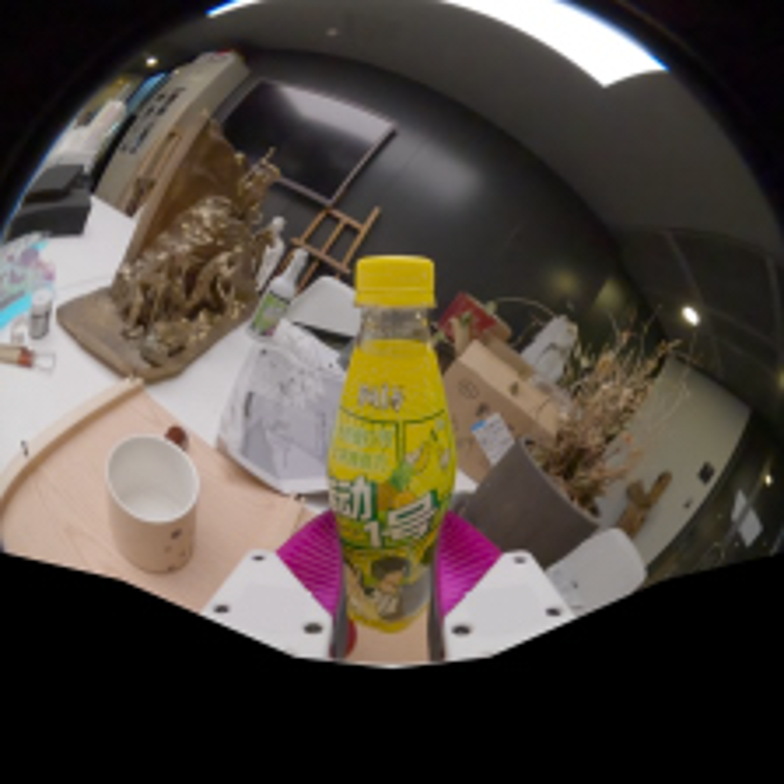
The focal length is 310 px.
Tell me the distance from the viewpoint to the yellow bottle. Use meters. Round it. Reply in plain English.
The distance between the lens and the yellow bottle is 0.11 m.
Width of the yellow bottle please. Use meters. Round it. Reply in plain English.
To grasp the yellow bottle, the gripper must open about 0.05 m.
